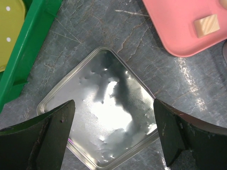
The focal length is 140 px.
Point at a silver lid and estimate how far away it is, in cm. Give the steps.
Position in the image: (106, 117)
Opposite edges: (67, 74), (139, 151)
Span in the image = √((139 - 67)² + (151 - 74)²) = 105 px
Physical span ≈ 19.6 cm
Depth = focal length · physical span / span in the image = 140 · 19.6 / 105 = 26.1 cm
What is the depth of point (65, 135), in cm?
12.1
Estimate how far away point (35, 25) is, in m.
0.179
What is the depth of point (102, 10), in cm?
21.9
